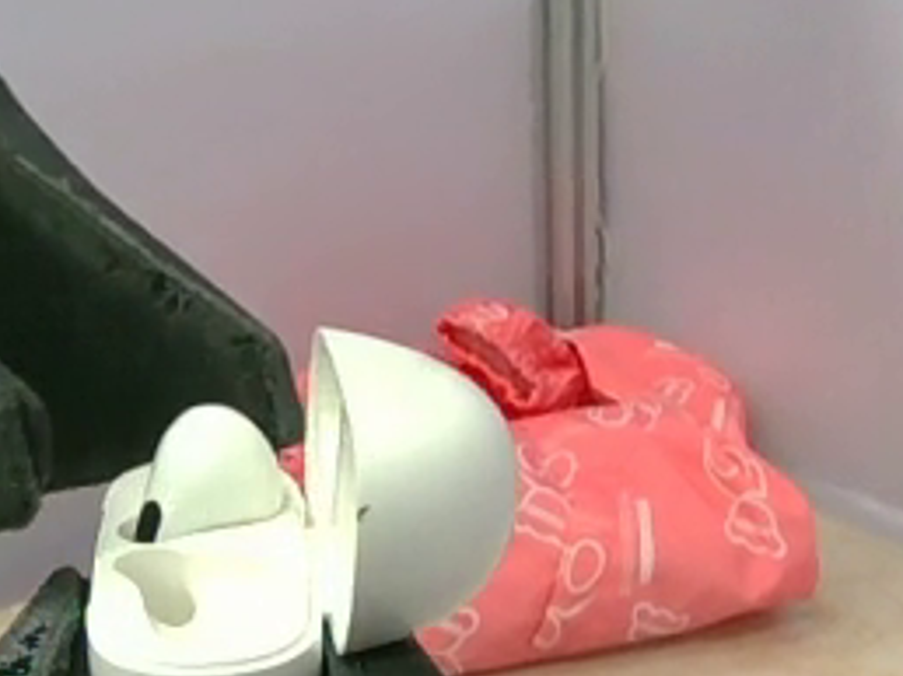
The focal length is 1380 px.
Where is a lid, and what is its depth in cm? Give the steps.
Pixel: (407, 453)
Edges: (411, 352), (411, 635)
Size in the image = 635 - 352 = 283 px
True size ≈ 2.5 cm
Distance from the camera = focal length · true size / size in the image = 1380 · 2.5 / 283 = 12.2 cm
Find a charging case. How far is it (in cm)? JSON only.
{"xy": [211, 621], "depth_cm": 11.6}
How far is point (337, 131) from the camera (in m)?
0.865
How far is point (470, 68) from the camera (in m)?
0.895
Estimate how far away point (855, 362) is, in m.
0.784
